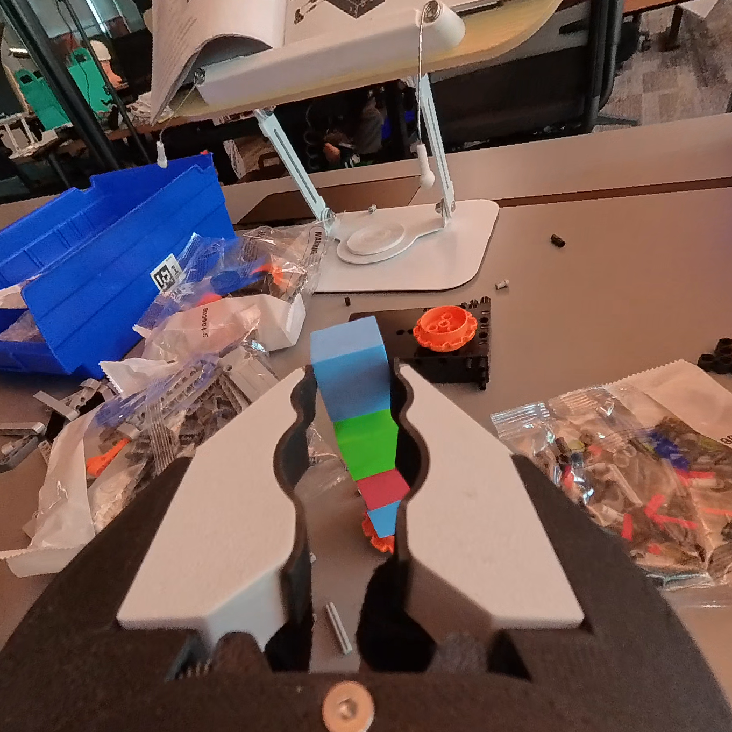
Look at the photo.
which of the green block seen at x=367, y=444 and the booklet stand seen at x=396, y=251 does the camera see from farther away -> the booklet stand
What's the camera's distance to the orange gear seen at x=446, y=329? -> approx. 0.286m
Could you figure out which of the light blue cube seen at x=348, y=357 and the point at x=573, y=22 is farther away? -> the point at x=573, y=22
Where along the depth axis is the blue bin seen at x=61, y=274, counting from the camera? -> approx. 0.362m
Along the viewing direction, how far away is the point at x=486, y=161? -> approx. 0.578m
